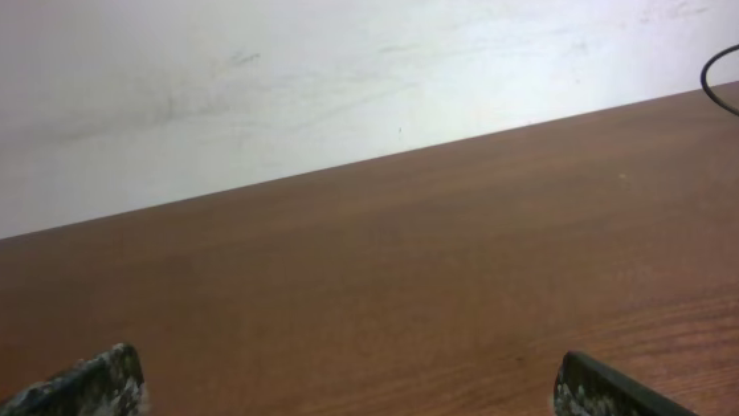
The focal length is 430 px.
Does point (731, 269) appear closer to the camera than point (54, 127) in this picture? (Y/N)
=> Y.
Point (559, 117) is how far from the camera in inches?
=> 25.6 inches.
the depth at point (98, 227) in inches?
=> 23.0 inches.
Please tell me the depth of point (449, 402) as seen from the camera. (Unit: inches)
=> 10.6 inches.
